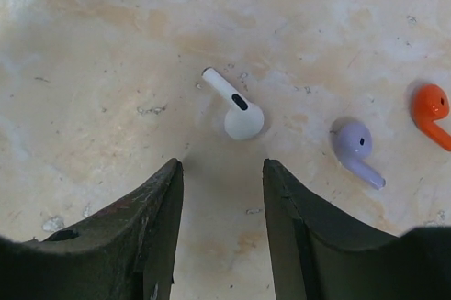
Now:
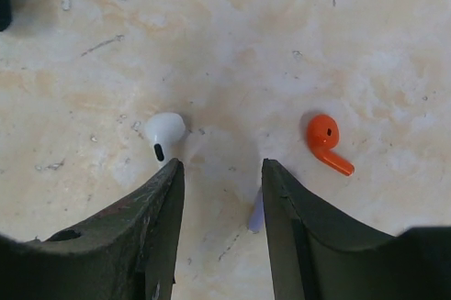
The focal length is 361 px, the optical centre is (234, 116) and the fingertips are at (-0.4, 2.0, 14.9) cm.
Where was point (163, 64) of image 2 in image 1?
[276, 16]
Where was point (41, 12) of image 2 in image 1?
out of view
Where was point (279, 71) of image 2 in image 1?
[392, 35]
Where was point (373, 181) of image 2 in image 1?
out of view
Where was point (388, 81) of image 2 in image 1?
out of view
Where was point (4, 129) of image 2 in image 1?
[111, 67]
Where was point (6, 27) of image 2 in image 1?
out of view
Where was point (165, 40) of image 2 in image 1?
out of view
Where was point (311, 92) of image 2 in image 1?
[421, 60]
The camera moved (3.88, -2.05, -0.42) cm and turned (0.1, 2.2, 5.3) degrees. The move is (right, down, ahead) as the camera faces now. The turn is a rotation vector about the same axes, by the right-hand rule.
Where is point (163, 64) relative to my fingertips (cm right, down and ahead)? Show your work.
In image 1: (276, 16)
Lens distortion: small
With the camera's turn undone = (276, 16) rotated by (-0.1, -2.2, -5.3) degrees = (253, 14)
Shift in x = 253 - 163 = 90 px
Pixels from centre = 253 - 234 = 19 px
Depth = (focal length · move right - pixels from centre · move ahead) / shift = (361 · 3.88 - 19 · (-0.42)) / 90 = (1400.68 - (-7.98)) / 90 = 1408.66 / 90 = 15.7 cm
Right of the camera = (x - centre x) · depth / focal length = (163 - 234) · 15.7 / 361 = -3.1 cm
Down from the camera = (y - centre y) · depth / focal length = (64 - 116) · 15.7 / 361 = -2.3 cm
From the fingertips = (right, down, depth) - fingertips = (-3.1, -2.3, 15.7) - (-0.4, 2.0, 14.9) = (-2.7, -4.3, 0.8) cm
If I closed now, would that point be between the fingertips? no
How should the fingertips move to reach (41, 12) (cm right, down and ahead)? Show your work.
In image 1: out of view, so can't triangulate
Depth ≈ 14.6 cm
Right of the camera = (x - centre x) · depth / focal length = (41 - 234) · 14.6 / 361 = -7.8 cm
Down from the camera = (y - centre y) · depth / focal length = (12 - 116) · 14.6 / 361 = -4.2 cm
From the fingertips = (right, down, depth) - fingertips = (-7.8, -4.2, 14.6) - (-0.4, 2.0, 14.9) = (-7.4, -6.2, -0.3) cm
If I closed now, would that point be between the fingertips? no
